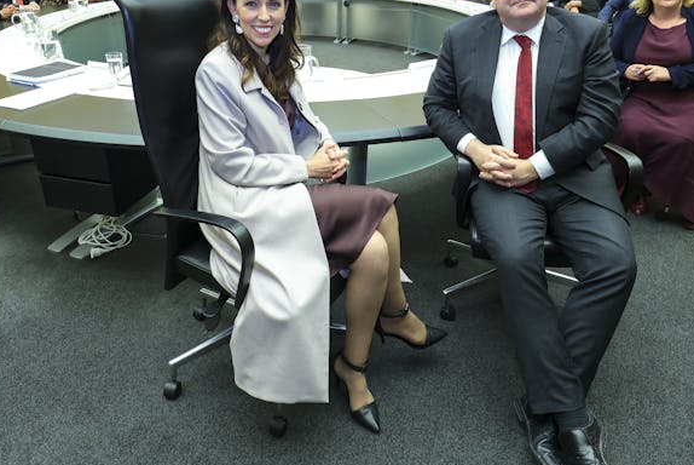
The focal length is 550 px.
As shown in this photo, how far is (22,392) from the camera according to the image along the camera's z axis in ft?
5.84

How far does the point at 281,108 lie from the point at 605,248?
1.04 m

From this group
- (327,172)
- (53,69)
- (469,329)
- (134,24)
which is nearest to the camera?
(134,24)

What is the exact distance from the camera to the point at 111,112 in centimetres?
203

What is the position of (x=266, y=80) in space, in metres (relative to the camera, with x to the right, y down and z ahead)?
(-0.23, -0.44, 1.61)

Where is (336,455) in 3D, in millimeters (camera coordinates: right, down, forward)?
(-26, 622, 1562)

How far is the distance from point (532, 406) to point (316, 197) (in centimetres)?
84

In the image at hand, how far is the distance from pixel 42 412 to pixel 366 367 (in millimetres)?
981

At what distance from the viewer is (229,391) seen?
70.4 inches

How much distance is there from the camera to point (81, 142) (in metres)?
1.82

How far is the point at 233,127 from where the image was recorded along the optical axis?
1.52m

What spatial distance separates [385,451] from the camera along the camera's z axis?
5.15ft

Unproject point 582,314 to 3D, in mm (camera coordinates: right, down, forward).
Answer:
(670, 232, 1534)

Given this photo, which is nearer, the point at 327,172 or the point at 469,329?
the point at 327,172

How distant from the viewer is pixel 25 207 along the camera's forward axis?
295 cm

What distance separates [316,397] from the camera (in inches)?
57.0

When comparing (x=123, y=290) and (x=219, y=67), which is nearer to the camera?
(x=219, y=67)

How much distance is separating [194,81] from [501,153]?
96cm

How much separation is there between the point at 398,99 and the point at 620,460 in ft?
4.94

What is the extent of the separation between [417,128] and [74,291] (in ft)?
4.95

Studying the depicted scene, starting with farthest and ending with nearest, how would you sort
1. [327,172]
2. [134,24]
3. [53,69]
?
[53,69]
[327,172]
[134,24]

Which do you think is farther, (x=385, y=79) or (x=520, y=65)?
(x=385, y=79)

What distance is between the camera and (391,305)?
1.75 m
